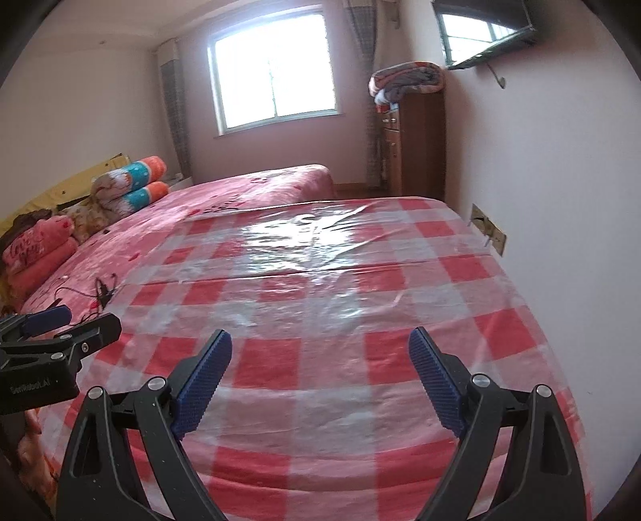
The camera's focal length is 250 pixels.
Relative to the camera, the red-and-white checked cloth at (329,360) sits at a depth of 19 cm.
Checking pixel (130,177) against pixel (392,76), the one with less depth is pixel (392,76).
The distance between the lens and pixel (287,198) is 98 cm.
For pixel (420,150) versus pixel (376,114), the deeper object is pixel (376,114).
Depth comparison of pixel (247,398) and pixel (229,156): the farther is pixel (229,156).
